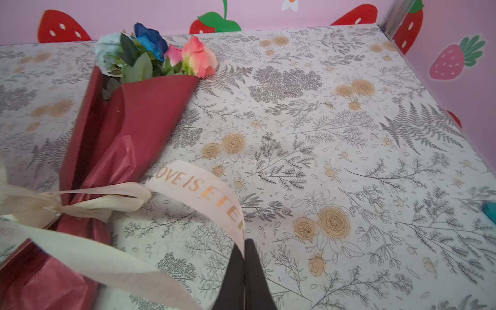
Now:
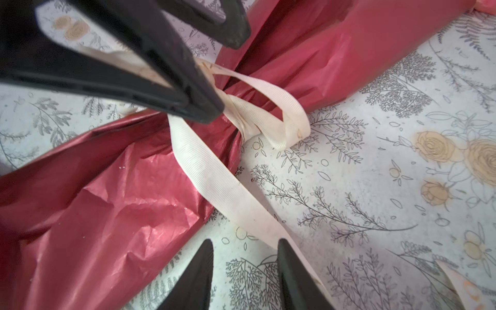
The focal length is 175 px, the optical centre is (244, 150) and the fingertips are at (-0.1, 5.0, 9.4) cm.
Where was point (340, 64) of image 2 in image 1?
[133, 149]
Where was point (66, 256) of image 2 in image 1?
out of view
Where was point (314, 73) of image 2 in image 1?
[123, 160]
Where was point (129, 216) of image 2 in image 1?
out of view
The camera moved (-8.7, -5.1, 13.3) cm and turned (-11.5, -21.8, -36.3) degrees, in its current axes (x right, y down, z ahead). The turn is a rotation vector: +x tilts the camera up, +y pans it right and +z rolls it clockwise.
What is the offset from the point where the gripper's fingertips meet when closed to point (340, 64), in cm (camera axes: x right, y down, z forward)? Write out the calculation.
Match in image 1: (133, 149)
Lens distortion: small
Corrected for the turn = (133, 149) rotated by (11.5, 21.8, 36.3) degrees = (234, 76)
Parallax in x = 234 − 340 = -106 px
Pixels from centre = 234 − 244 = -10 px
Depth = (focal length × move right − pixels from centre × move ahead) / parallax = (175 × (-8.7) − (-10) × 13.3) / (-106) = (-1522.5 − (-133)) / (-106) = -1389.5 / (-106) = 13.1 cm
Right of the camera ≈ 7.2 cm
Down from the camera ≈ -6.1 cm
Offset = (right, down, depth) − fingertips = (7.2, -6.1, 13.1) − (-0.1, 5.0, 9.4) = (7.3, -11.1, 3.7) cm
Between the fingers? no
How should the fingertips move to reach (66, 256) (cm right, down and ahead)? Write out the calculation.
Match in image 1: out of view, so can't triangulate
Depth by eye ≈ 10.8 cm
Right of the camera ≈ -11.1 cm
Down from the camera ≈ 6.2 cm
Offset = (right, down, depth) − fingertips = (-11.1, 6.2, 10.8) − (-0.1, 5.0, 9.4) = (-11.0, 1.2, 1.4) cm
Between the fingers? no
